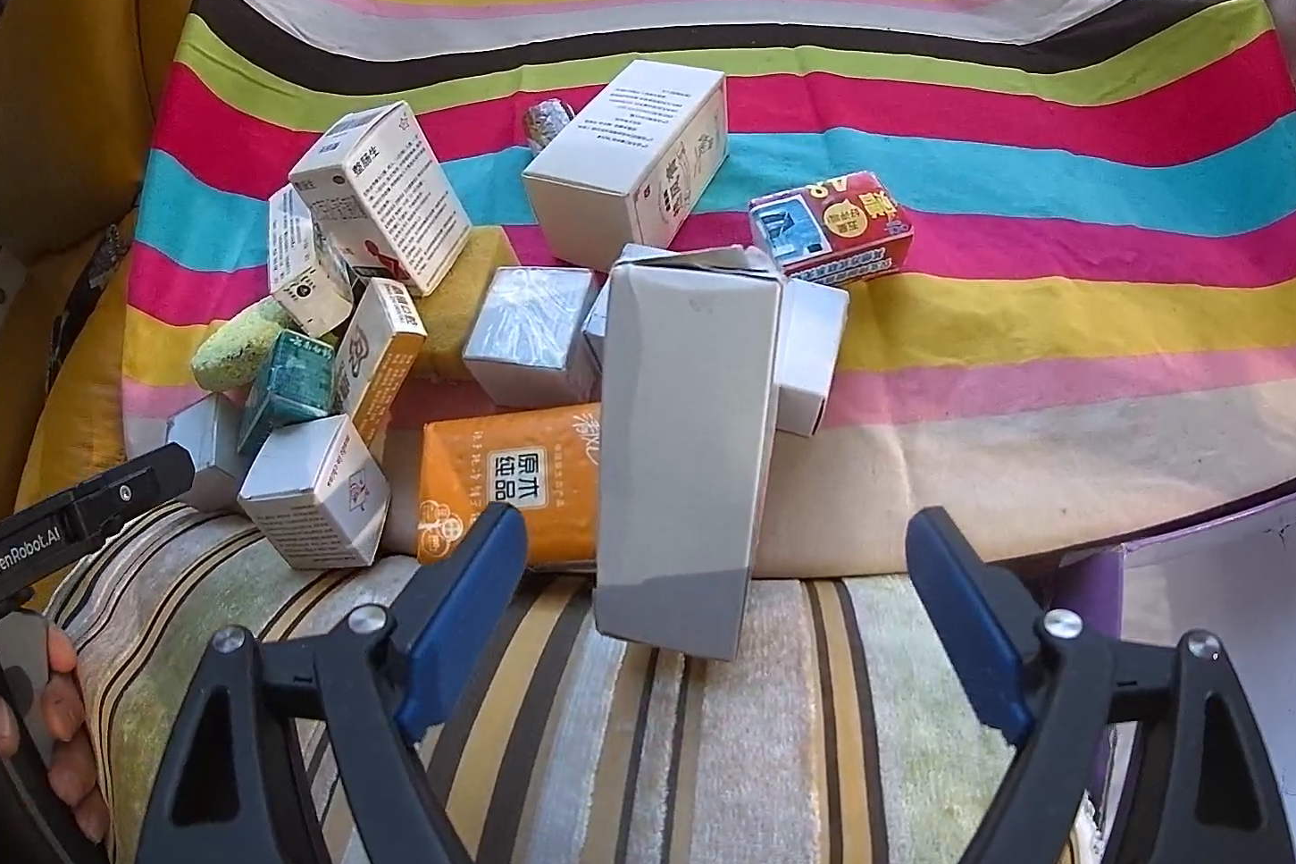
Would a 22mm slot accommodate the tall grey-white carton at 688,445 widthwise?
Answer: no
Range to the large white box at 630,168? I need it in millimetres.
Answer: 197mm
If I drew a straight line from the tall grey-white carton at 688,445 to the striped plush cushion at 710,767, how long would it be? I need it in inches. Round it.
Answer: 3in
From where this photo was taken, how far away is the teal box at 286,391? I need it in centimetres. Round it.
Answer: 15cm
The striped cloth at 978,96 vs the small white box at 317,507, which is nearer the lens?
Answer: the small white box
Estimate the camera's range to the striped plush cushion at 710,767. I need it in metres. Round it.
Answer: 0.10m
